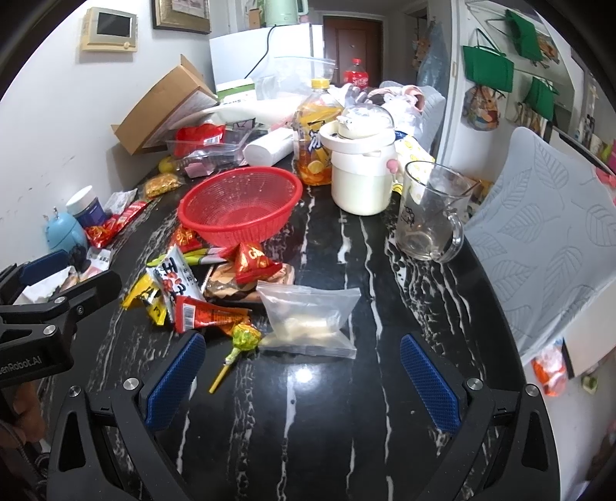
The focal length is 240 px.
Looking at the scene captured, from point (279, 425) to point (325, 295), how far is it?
0.124 meters

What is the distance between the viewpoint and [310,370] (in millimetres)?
202

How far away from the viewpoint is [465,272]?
0.885 feet

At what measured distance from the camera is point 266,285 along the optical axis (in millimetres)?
207

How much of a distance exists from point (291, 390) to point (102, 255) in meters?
0.403

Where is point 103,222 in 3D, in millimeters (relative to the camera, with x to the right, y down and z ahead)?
(-441, -91, 380)

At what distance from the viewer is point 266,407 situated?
0.586 feet

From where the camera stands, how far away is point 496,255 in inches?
16.96

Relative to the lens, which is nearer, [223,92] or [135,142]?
[135,142]

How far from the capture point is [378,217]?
0.356 meters

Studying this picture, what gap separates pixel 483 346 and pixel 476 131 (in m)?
2.063

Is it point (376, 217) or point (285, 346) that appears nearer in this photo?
point (285, 346)

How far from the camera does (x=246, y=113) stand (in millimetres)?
578

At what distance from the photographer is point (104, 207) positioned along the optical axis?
0.401 meters

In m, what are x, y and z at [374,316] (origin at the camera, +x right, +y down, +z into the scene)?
(0.075, 0.056, 0.238)

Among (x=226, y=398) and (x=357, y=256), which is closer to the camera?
(x=226, y=398)

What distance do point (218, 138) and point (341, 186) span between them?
14.41 inches

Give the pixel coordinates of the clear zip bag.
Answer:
[308,320]
